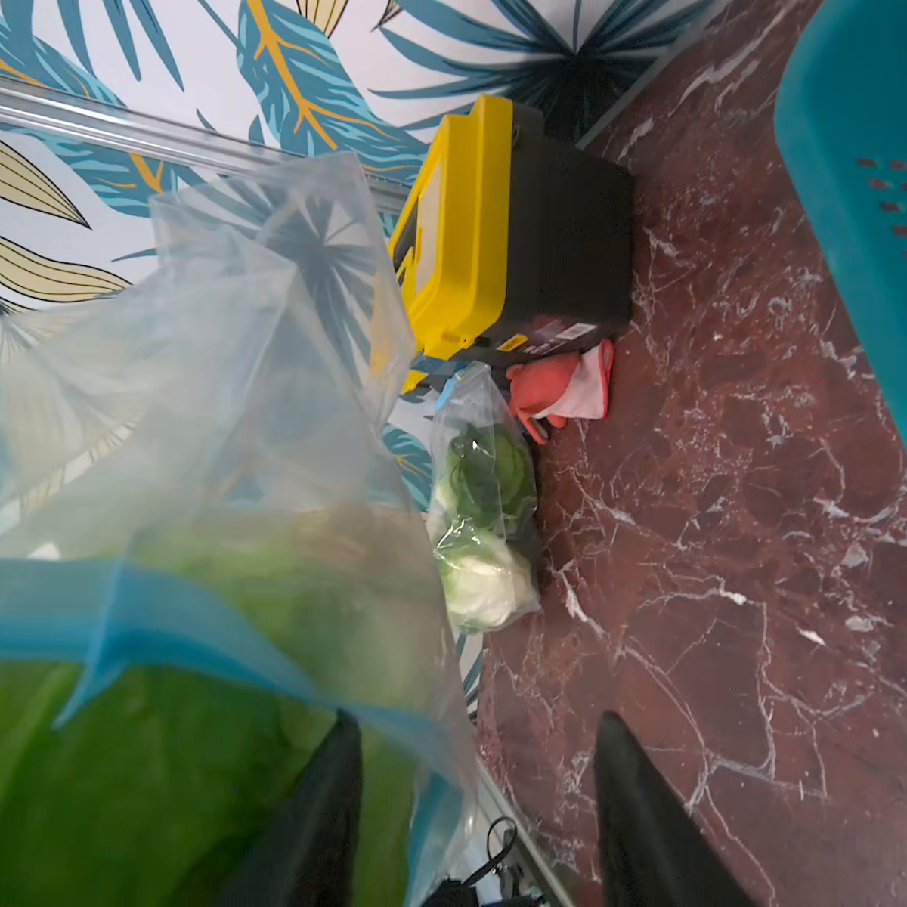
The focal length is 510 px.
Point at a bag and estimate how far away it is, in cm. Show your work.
Pixel: (483, 496)
Edge pixels: (430, 501), (534, 492)
Size in pixels = sqrt((534 - 430)^2 + (501 - 492)^2) = 104 px
True size ≈ 11.9 cm
Distance from the camera = focal length * true size / size in pixels = 510 * 11.9 / 104 = 58.4 cm
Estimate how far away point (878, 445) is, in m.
0.261
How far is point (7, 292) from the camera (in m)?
0.599
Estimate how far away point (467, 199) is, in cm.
39.7
